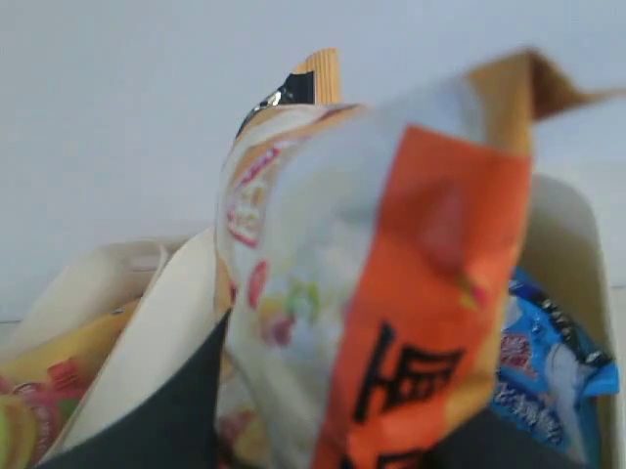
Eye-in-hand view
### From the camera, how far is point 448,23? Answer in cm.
The depth is 26.9 centimetres.

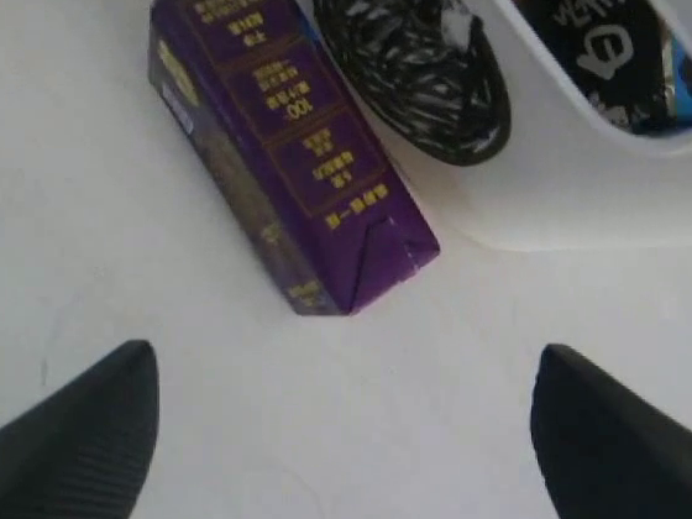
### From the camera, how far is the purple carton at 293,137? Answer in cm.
The depth is 14.8 centimetres.

